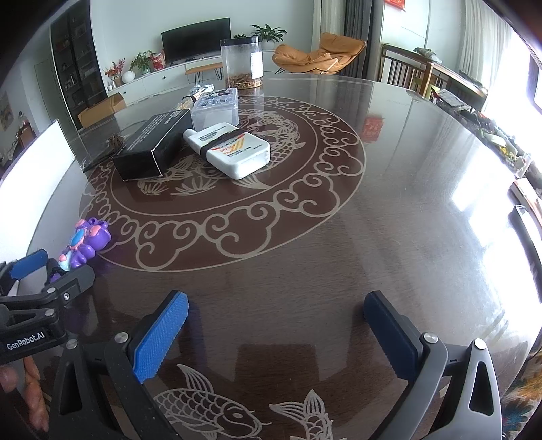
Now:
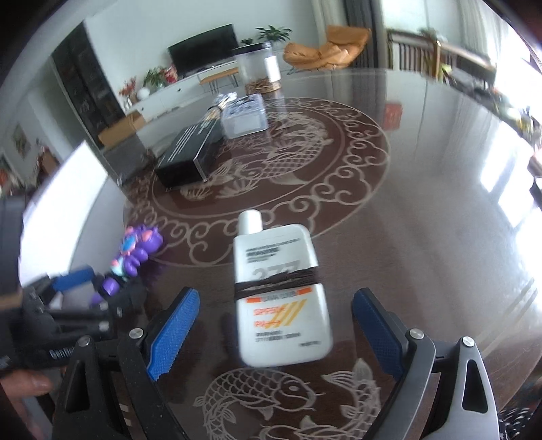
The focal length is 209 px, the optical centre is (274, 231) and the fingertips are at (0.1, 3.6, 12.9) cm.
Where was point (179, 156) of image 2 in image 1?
[139, 146]
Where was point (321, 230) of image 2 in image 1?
[278, 243]
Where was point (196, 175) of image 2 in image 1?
[154, 168]
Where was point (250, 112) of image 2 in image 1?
[223, 106]
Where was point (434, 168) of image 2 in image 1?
[406, 186]
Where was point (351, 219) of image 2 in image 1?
[313, 233]
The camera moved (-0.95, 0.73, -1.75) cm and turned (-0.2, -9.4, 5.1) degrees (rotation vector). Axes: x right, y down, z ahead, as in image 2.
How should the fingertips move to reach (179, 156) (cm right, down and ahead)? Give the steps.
Same point in image 1: (139, 146)
Lens distortion: too large to triangulate
Depth ≈ 21.2 cm
Right of the camera ≈ -10.9 cm
Down from the camera ≈ -8.7 cm
Offset = (right, down, depth) - fingertips = (-10.9, -8.7, 21.2) - (0.1, 3.6, 12.9) = (-11.0, -12.3, 8.3) cm
Between the fingers? no
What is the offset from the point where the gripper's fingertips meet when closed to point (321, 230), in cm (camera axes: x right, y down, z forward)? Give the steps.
Same point in image 1: (278, 243)
Lens distortion: small
With the camera's turn undone = (278, 243) rotated by (0.2, 9.4, -5.1) degrees = (314, 241)
Disparity in y = 241 - 230 = 11 px
Pixels from centre = 241 - 231 = 10 px
Depth = (focal length · move down - pixels from centre · move ahead) / disparity = (209 · 0.73 - 10 · (-1.75)) / 11 = (152.57 - (-17.5)) / 11 = 170.07 / 11 = 15.5 cm
Right of the camera = (x - centre x) · depth / focal length = (321 - 274) · 15.5 / 209 = 3.5 cm
Down from the camera = (y - centre y) · depth / focal length = (230 - 231) · 15.5 / 209 = -0.1 cm
Offset = (right, down, depth) - fingertips = (3.5, -0.1, 15.5) - (0.1, 3.6, 12.9) = (3.4, -3.7, 2.6) cm
Between the fingers? no
